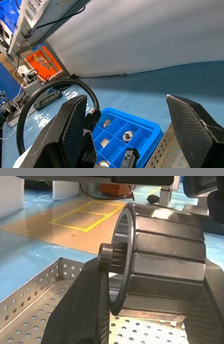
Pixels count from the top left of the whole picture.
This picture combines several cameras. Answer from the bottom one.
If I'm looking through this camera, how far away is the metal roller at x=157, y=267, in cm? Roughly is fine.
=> Approximately 7 cm
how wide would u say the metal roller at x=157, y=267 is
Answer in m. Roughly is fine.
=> Approximately 0.03 m
